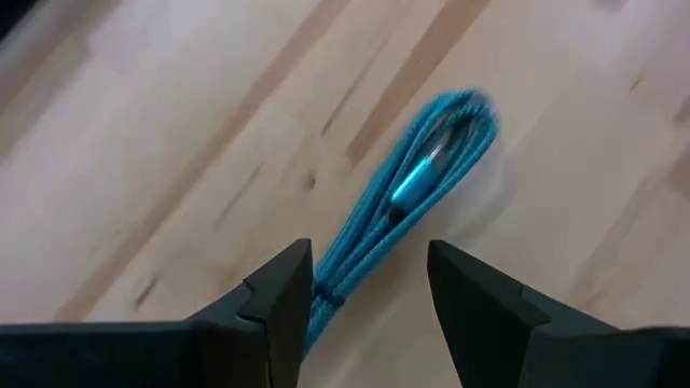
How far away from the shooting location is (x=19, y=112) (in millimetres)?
135

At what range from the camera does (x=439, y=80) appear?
0.446 ft

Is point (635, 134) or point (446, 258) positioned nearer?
point (446, 258)

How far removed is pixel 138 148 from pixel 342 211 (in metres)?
0.082

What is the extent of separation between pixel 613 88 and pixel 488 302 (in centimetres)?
11.8

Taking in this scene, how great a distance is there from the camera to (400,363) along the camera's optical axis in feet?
0.411

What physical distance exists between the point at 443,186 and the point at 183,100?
104mm

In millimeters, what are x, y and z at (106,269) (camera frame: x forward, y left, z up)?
(129, 90, -27)

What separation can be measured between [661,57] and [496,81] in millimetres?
66

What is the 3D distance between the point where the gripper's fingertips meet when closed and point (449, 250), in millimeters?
23

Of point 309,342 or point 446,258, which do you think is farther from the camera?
point 309,342

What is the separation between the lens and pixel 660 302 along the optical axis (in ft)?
0.416

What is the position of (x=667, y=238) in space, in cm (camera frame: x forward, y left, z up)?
(12.9, -12.0, -1.6)

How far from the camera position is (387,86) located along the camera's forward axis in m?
0.136

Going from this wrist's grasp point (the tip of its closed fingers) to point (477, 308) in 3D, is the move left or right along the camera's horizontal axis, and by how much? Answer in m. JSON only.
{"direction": "right", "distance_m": 0.018}

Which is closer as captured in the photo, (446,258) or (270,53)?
(446,258)

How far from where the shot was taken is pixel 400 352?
0.412ft

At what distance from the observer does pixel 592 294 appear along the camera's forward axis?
127 millimetres

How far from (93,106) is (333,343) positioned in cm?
13.0

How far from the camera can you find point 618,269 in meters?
0.128

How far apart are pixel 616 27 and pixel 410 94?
0.087 m

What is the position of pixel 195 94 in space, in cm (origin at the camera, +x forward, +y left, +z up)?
(13.6, 5.9, 4.0)

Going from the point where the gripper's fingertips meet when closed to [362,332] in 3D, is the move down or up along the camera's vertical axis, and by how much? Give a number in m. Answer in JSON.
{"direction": "down", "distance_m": 0.030}

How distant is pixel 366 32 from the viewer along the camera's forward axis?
0.452ft

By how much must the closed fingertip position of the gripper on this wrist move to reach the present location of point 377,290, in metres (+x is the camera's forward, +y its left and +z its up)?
(0.018, -0.001, -0.015)
